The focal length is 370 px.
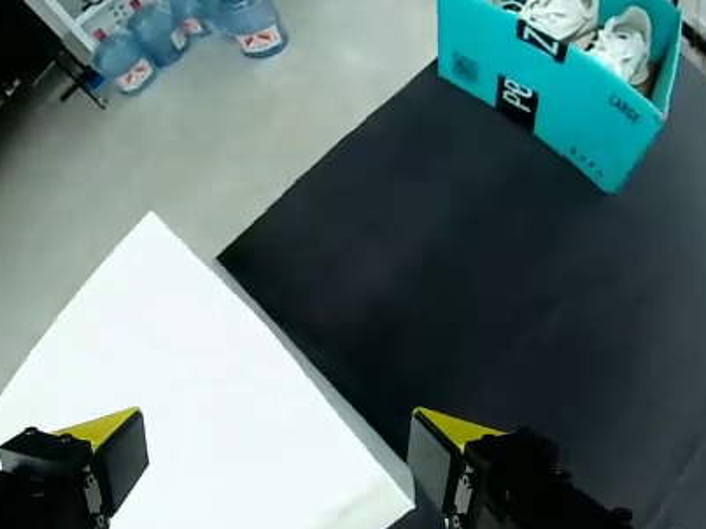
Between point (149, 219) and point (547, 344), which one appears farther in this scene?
point (547, 344)

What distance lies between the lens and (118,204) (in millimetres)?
1475

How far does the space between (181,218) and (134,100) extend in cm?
104.5

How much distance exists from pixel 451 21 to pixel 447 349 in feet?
1.231

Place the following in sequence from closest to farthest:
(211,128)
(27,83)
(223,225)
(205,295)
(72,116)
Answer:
(205,295) → (223,225) → (211,128) → (72,116) → (27,83)

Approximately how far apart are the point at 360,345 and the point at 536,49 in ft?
1.213

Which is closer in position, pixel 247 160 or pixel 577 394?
pixel 577 394

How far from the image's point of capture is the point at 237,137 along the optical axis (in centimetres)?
149.5

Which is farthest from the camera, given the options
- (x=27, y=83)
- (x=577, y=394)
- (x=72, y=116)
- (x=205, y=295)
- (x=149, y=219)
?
(x=27, y=83)

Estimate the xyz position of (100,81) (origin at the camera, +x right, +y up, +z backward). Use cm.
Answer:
(-165.5, 130.7, -187.6)

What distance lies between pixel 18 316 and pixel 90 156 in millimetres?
1004

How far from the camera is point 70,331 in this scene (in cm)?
25.4

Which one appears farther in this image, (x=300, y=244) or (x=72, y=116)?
(x=72, y=116)

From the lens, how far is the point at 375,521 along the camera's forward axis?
18.4 centimetres

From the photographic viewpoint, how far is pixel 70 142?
1746 millimetres

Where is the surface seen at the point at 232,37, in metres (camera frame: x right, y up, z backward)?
(-0.645, 1.358, -1.808)

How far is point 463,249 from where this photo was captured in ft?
1.266

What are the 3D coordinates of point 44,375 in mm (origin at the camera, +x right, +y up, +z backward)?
(-280, -105, -242)

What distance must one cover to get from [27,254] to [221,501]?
2.168 meters

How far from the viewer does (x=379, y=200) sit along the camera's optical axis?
418 mm

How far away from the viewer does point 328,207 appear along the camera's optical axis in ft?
1.385

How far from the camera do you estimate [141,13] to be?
1.517m

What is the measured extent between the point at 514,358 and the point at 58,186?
2320 mm
